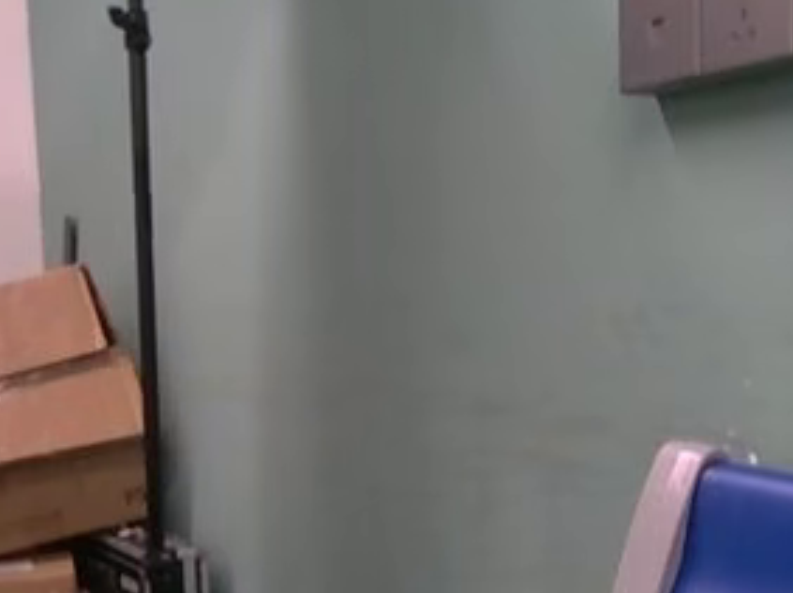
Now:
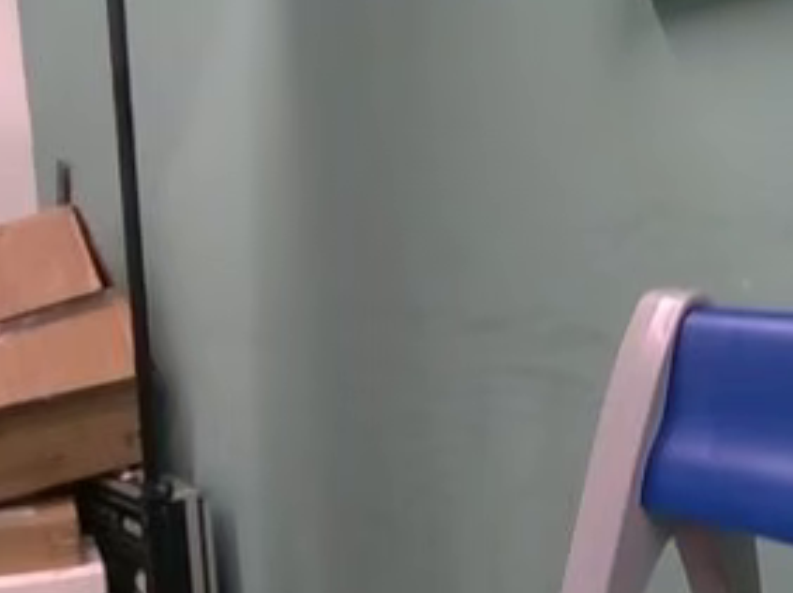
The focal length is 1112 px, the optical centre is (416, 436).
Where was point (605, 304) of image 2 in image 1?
[612, 393]
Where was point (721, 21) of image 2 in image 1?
[727, 133]
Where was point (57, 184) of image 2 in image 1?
[64, 239]
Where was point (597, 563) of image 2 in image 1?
out of view
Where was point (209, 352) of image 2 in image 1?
[212, 414]
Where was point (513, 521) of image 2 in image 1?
out of view
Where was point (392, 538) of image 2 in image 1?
out of view
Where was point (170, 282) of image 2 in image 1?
[174, 343]
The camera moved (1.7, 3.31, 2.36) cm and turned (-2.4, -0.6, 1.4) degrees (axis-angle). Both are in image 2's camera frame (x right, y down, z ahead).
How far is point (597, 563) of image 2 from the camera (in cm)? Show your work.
Same point in image 1: out of view, so can't triangulate
Depth ≈ 36.7 cm
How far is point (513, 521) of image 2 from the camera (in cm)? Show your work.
Same point in image 1: out of view, so can't triangulate
Depth ≈ 112.6 cm
